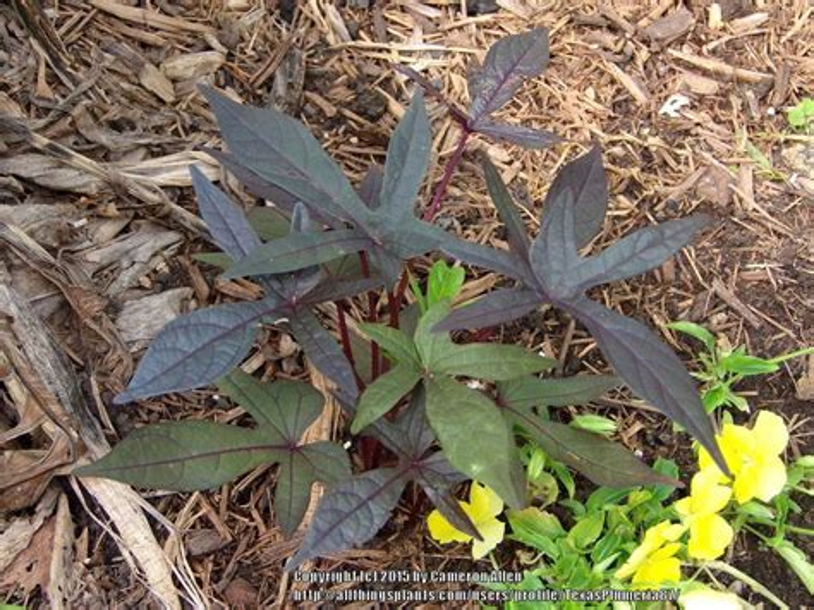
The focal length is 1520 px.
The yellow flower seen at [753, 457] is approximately 1.7 inches in width.
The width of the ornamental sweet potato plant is 10.6 inches.
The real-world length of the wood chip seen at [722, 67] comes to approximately 2.6 inches.
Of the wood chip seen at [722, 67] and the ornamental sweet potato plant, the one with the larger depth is the wood chip.
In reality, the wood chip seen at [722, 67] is 0.3 inches wide.
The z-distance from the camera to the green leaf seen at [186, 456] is 26.5 inches.
